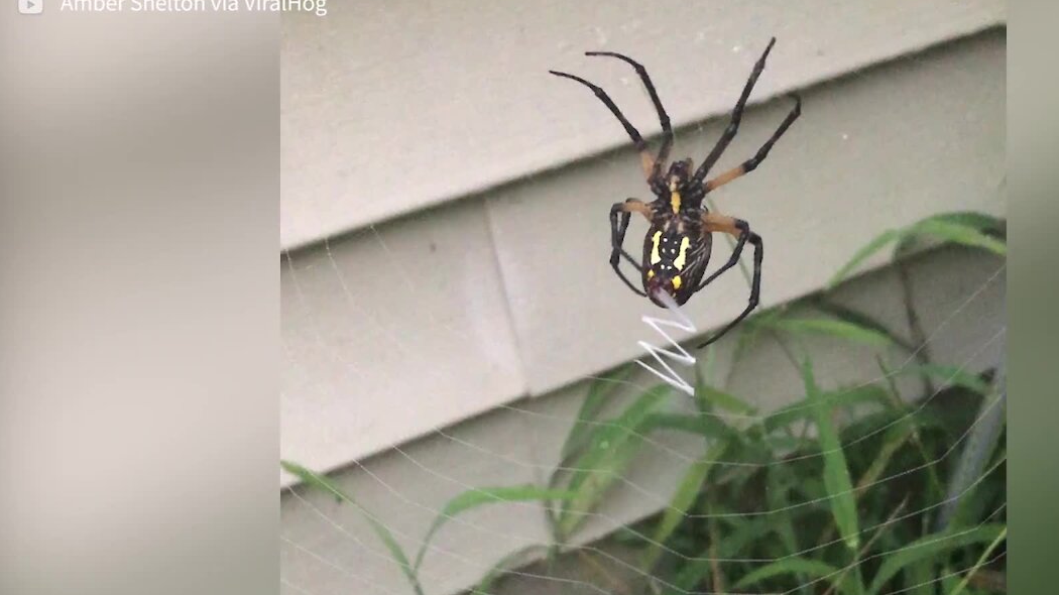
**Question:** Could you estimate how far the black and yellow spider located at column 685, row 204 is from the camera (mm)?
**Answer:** Approx. 206 millimetres

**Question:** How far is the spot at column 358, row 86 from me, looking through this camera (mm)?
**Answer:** Approx. 202 millimetres

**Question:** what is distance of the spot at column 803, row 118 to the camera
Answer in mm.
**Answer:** Approx. 209 millimetres

